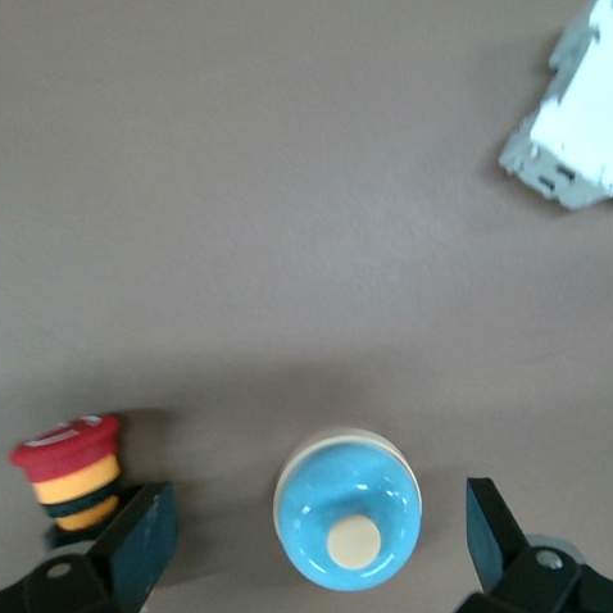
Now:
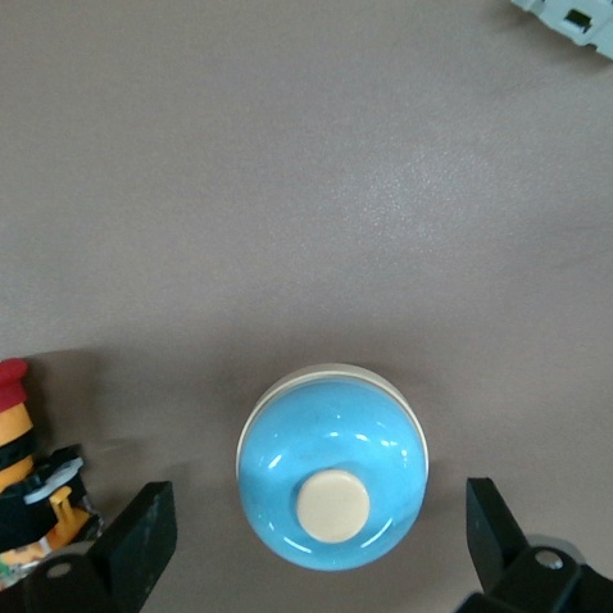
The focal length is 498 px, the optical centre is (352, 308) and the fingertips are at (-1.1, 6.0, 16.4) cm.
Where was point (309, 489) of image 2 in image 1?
[336, 530]
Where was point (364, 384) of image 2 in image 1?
[374, 446]
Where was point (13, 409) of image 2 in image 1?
[109, 458]
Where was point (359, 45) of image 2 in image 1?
[383, 186]
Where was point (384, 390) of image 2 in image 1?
[388, 451]
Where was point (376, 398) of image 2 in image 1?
[383, 458]
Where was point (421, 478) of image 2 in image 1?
[417, 519]
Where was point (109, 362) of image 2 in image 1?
[177, 418]
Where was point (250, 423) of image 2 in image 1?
[288, 473]
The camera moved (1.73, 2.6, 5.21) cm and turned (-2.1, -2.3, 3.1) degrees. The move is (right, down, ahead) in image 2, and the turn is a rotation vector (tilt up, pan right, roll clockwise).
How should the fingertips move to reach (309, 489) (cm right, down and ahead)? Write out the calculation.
Same point in image 1: (336, 530)
Lens distortion: small
With the camera's turn undone = (336, 530) rotated by (2.1, 2.3, -3.1) degrees = (367, 508)
Parallax in x = 367 - 309 = 58 px
Pixels from centre = 367 - 352 = 15 px
Depth = (focal length * move right - pixels from centre * move ahead) / parallax = (498 * 1.73 - 15 * 5.21) / 58 = (861.54 - 78.15) / 58 = 783.39 / 58 = 13.5 cm
Right of the camera = (x - centre x) * depth / focal length = (309 - 352) * 13.5 / 498 = -1.2 cm
Down from the camera = (y - centre y) * depth / focal length = (489 - 308) * 13.5 / 498 = 4.9 cm
Offset = (right, down, depth) - fingertips = (-1.2, 4.9, 13.5) - (-1.1, 6.0, 16.4) = (-0.1, -1.1, -2.9) cm
If I closed now, would that point be between the fingertips? maybe
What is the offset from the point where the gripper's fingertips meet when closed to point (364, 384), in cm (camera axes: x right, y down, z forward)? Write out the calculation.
Same point in image 1: (374, 446)
Lens distortion: small
With the camera's turn undone = (374, 446) rotated by (2.1, 2.3, -3.1) degrees = (401, 425)
Parallax in y = 425 - 384 = 41 px
Pixels from centre = 425 - 308 = 117 px
Depth = (focal length * move down - pixels from centre * move ahead) / parallax = (498 * 2.6 - 117 * 5.21) / 41 = (1294.8 - 609.57) / 41 = 685.23 / 41 = 16.7 cm
Right of the camera = (x - centre x) * depth / focal length = (364 - 352) * 16.7 / 498 = 0.4 cm
Down from the camera = (y - centre y) * depth / focal length = (384 - 308) * 16.7 / 498 = 2.5 cm
Offset = (right, down, depth) - fingertips = (0.4, 2.5, 16.7) - (-1.1, 6.0, 16.4) = (1.5, -3.5, 0.3) cm
If I closed now, would that point be between the fingertips? no
